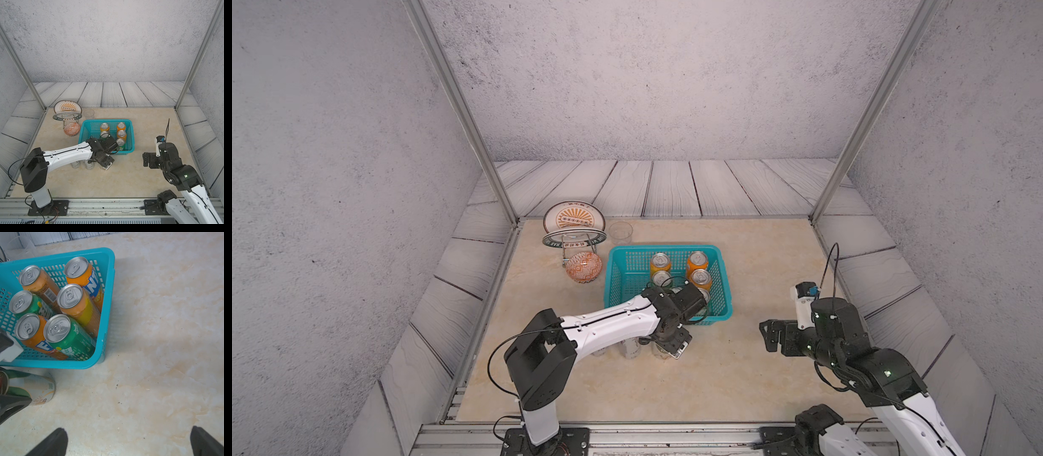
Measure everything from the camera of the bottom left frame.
Is the gold-topped can at [26, 385] still farther away than 90 mm along the line the tool tip is pointing? Yep.
How far into the scene is the basket at [50, 364], counting from the camera? 232 mm.
Say whether the arm needs to shift left or right to align with the gold-topped can at [26, 385]. Left.
Is the basket at [50, 364] right of the gripper or left of it? Left.
